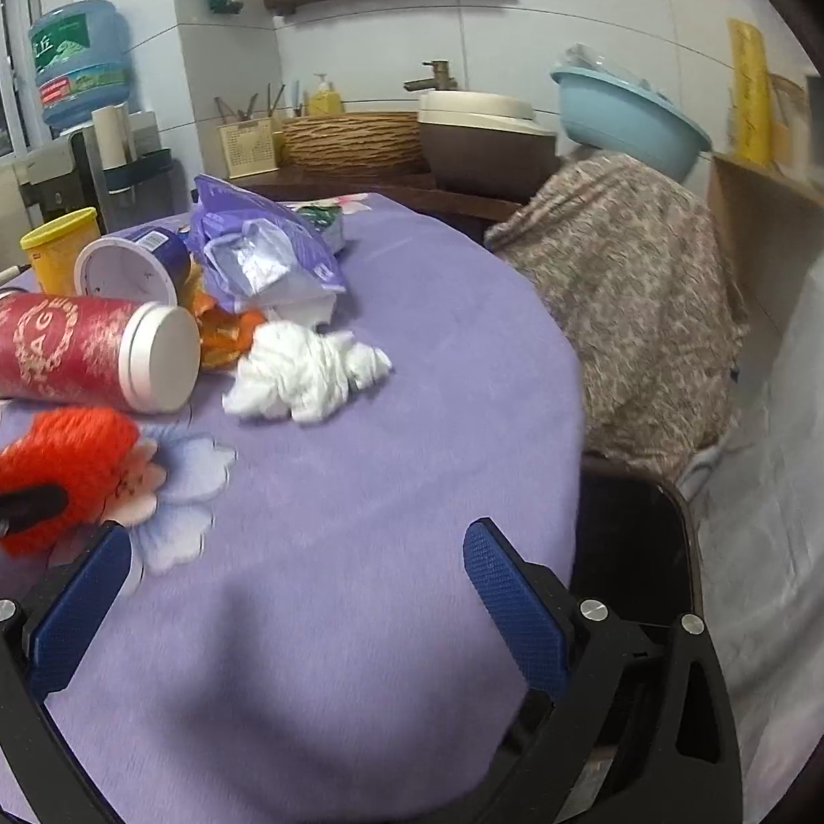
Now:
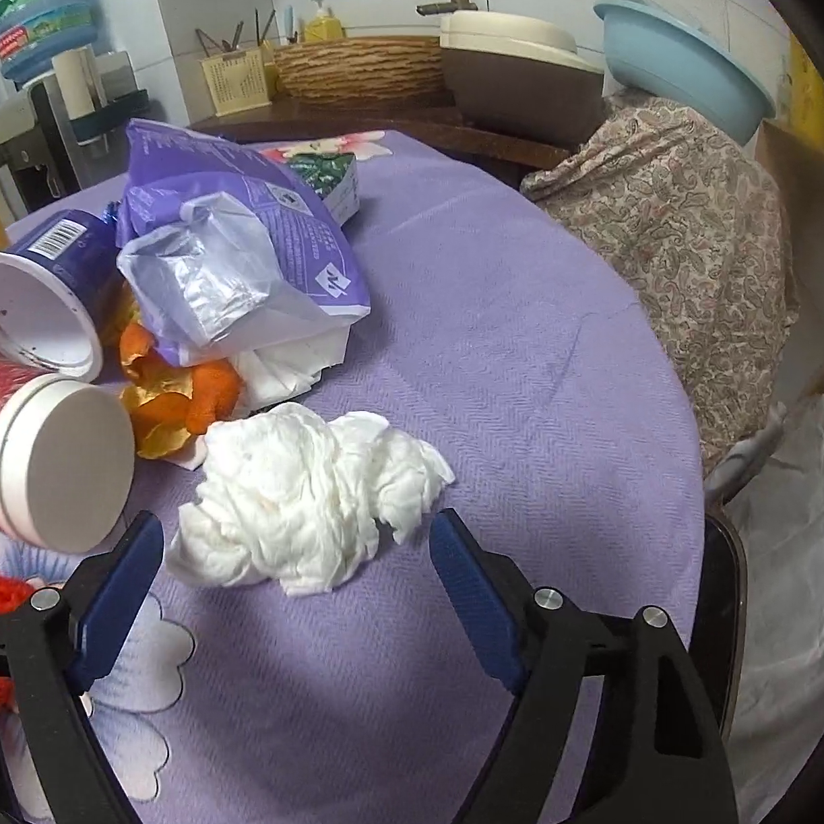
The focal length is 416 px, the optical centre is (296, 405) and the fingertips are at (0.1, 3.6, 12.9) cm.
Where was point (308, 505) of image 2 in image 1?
[309, 359]
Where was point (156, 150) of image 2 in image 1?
[218, 194]
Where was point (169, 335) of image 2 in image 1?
[231, 291]
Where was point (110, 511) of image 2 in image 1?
[186, 390]
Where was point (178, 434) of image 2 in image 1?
[227, 355]
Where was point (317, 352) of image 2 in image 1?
[314, 314]
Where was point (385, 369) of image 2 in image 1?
[355, 326]
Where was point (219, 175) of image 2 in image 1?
[258, 211]
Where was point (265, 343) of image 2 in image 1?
[286, 301]
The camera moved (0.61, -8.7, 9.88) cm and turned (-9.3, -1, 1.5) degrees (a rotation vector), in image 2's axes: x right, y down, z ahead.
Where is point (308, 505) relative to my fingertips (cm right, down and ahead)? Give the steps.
In image 1: (309, 359)
Lens distortion: small
Corrected for the turn = (309, 359) rotated by (9.3, 1, -1.5) degrees = (315, 288)
Shift in y = 288 − 505 = -217 px
Pixels from centre = 288 − 405 = -117 px
Depth = (focal length × move down − pixels from centre × move ahead) ÷ shift = (416 × (-8.7) − (-117) × 9.88) ÷ (-217) = (-3619.2 − (-1155.96)) ÷ (-217) = -2463.24 ÷ (-217) = 11.4 cm
Right of the camera = (x − centre x) × depth ÷ focal length = (308 − 296) × 11.4 ÷ 416 = 0.3 cm
Down from the camera = (y − centre y) × depth ÷ focal length = (505 − 405) × 11.4 ÷ 416 = 2.7 cm
Offset = (right, down, depth) − fingertips = (0.3, 2.7, 11.4) − (0.1, 3.6, 12.9) = (0.2, -0.9, -1.5) cm
Would closing now pinch that exact spot? maybe
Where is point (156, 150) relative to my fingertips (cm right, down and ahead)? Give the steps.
In image 1: (218, 194)
Lens distortion: too large to triangulate
Depth ≈ 16.4 cm
Right of the camera ≈ -6.7 cm
Down from the camera ≈ -12.2 cm
Offset = (right, down, depth) − fingertips = (-6.7, -12.2, 16.4) − (0.1, 3.6, 12.9) = (-6.8, -15.8, 3.5) cm
Would closing now pinch that exact spot? no
